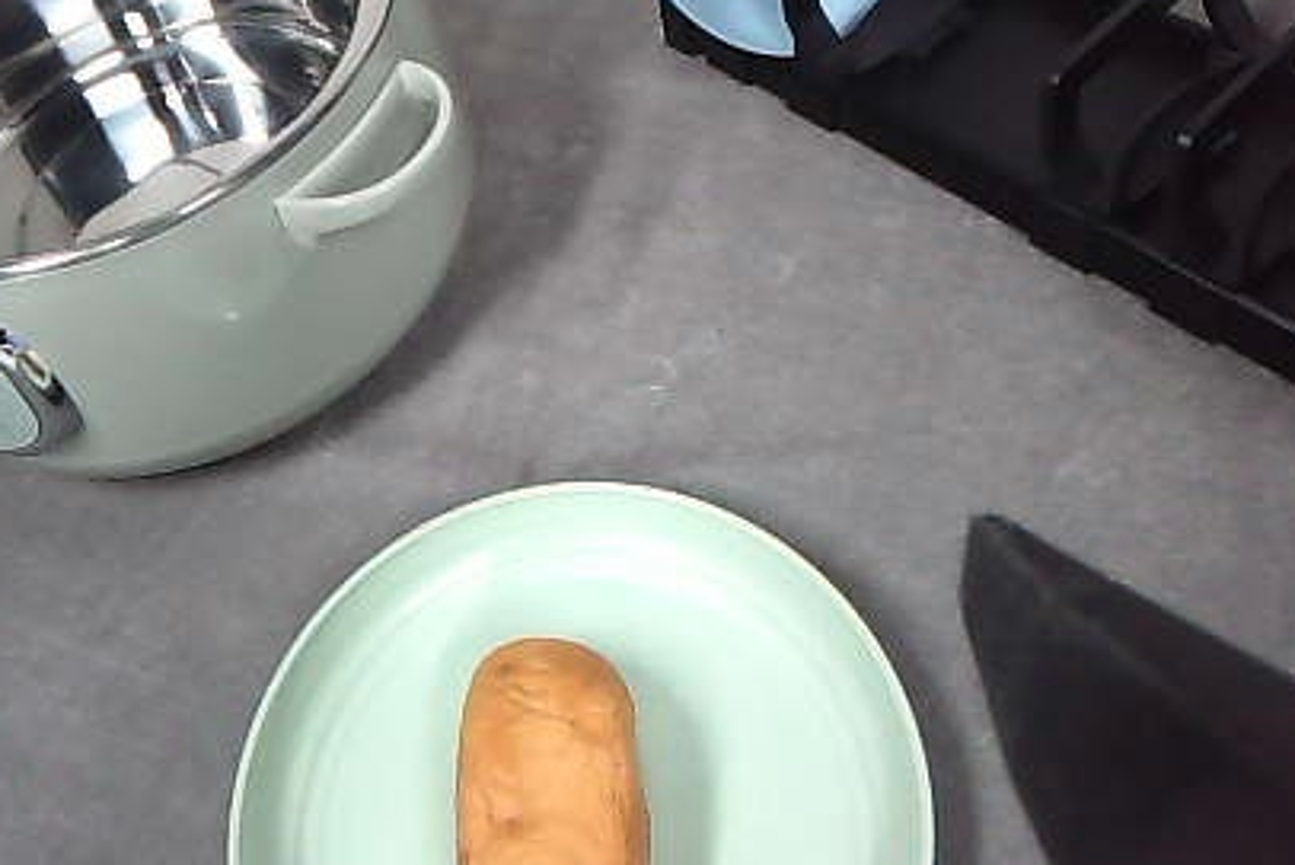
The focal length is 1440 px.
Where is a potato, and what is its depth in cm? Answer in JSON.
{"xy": [556, 802], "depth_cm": 38.3}
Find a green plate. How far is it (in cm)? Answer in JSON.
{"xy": [355, 738], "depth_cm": 45.4}
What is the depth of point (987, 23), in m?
0.603
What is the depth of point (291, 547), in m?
0.517
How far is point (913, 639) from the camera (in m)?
0.445
